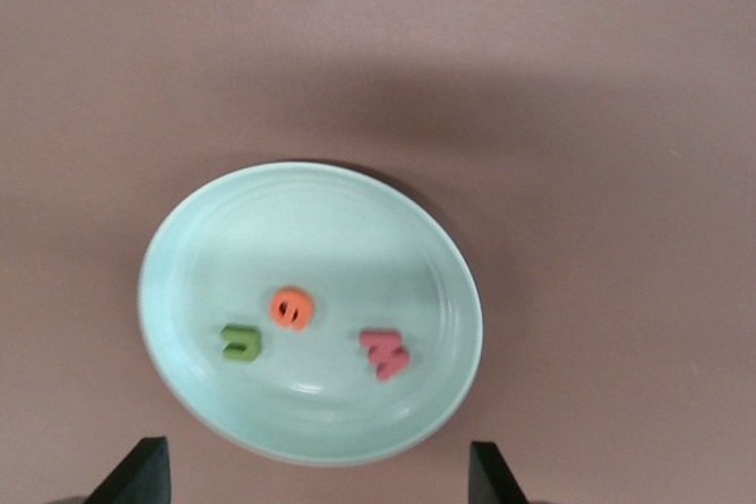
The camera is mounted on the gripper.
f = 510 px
In the plane normal to the approach direction, the tool must move to align with the round pale mint-green plate @ <320, 229> by 9 mm to the left and 65 mm up.
Looking down the gripper's axis, the fingertips are behind the round pale mint-green plate @ <320, 229> by 131 mm.
